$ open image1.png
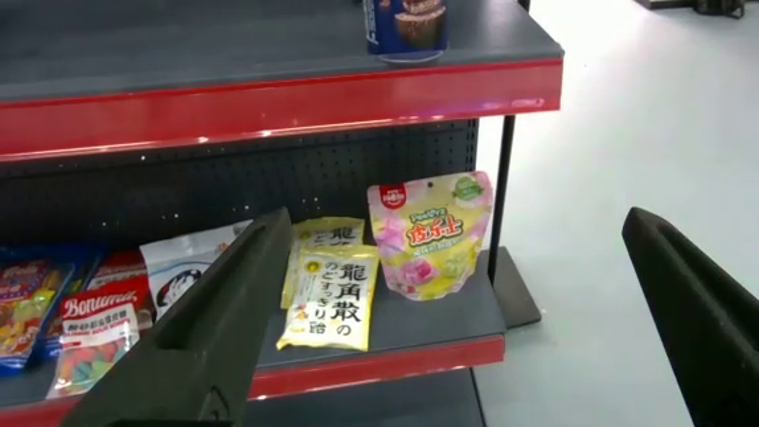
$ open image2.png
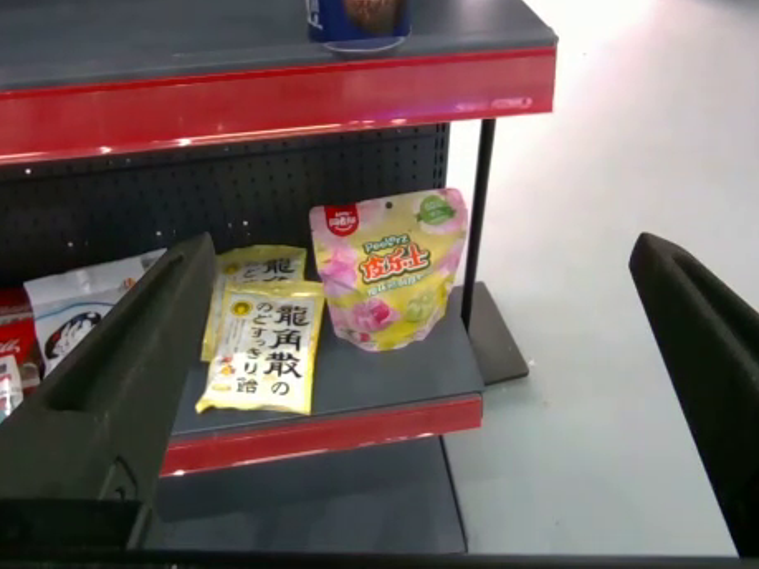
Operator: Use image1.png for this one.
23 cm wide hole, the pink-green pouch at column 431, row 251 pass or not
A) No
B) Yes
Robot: B
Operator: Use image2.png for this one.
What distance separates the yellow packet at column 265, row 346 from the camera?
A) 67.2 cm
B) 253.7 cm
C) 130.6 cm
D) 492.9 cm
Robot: A
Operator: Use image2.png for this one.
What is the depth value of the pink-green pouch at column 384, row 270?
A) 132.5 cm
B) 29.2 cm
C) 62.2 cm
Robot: C
